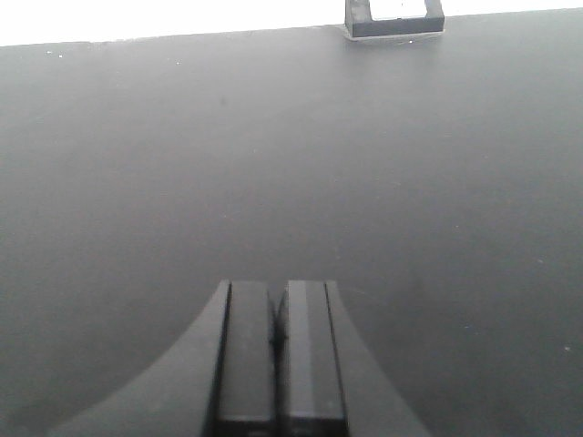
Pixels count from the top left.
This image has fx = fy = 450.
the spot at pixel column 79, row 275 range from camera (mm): 315
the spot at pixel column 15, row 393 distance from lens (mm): 240
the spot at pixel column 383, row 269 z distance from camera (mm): 301
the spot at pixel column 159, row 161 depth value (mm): 446
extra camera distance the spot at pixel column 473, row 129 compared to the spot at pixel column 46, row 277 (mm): 138
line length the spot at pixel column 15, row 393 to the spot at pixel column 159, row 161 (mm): 250
